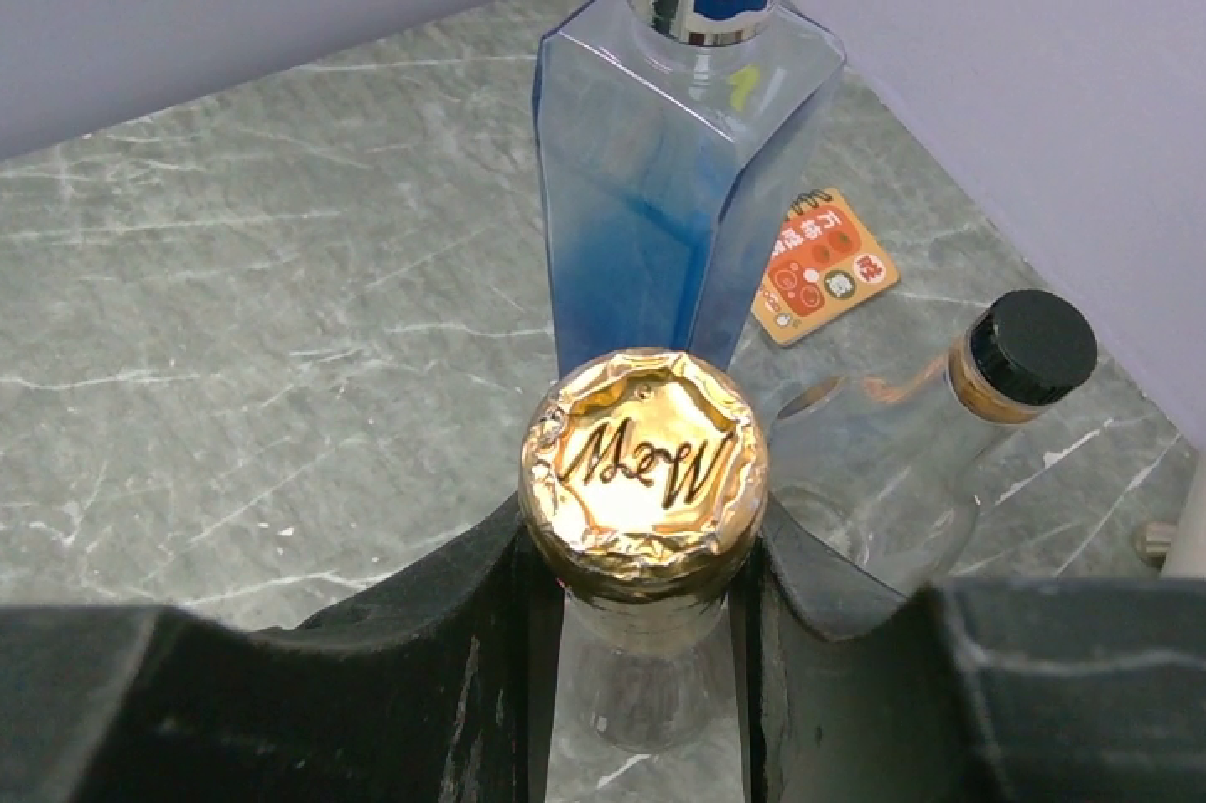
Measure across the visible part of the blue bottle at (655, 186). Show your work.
Real size ≈ 7.2 cm
Edge pixels: (542, 186), (800, 186)
Size in the image = 800 − 542 = 258 px
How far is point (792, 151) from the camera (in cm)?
18.7
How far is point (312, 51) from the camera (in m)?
0.52
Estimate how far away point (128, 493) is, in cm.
38.0
